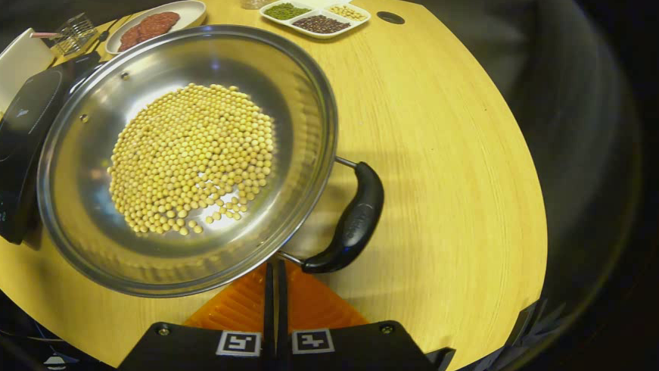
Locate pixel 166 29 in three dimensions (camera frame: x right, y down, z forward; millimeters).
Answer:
(-264, -310, 264)

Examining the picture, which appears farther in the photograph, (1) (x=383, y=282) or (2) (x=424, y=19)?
(2) (x=424, y=19)

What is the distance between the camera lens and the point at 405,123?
0.817ft

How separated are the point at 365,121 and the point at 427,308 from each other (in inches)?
8.43

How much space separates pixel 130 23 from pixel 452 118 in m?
0.599

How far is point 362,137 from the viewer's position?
0.235 meters

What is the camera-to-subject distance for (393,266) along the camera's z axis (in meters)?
0.190

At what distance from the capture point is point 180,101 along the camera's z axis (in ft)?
0.658

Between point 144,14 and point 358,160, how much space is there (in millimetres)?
535

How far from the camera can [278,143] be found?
194 mm

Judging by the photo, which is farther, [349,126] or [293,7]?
[293,7]

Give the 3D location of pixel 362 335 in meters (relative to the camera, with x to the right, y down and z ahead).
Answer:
(0.016, 0.062, 0.073)

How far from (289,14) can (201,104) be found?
10.37 inches

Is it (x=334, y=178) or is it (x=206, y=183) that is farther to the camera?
(x=334, y=178)

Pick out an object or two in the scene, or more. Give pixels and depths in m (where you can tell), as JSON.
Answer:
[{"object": "divided tray", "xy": [315, 12], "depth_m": 0.307}, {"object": "cooktop", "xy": [20, 145]}, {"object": "pot", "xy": [186, 160], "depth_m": 0.182}, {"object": "table", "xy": [452, 138], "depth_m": 0.250}]

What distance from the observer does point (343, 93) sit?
0.256 m

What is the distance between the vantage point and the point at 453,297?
0.601ft

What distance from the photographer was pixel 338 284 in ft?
0.587
